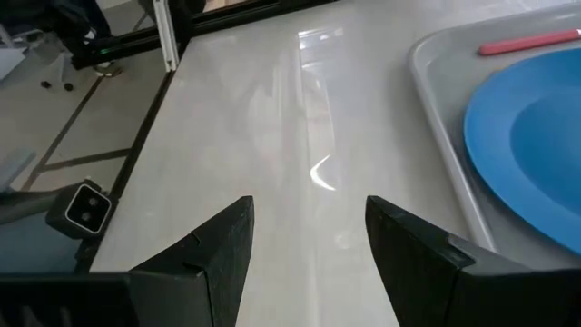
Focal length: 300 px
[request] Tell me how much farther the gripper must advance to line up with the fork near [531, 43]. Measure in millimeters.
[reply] 273 mm
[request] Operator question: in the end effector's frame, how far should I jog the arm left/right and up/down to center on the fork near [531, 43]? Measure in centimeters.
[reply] Right by 27.1 cm / up by 6.8 cm
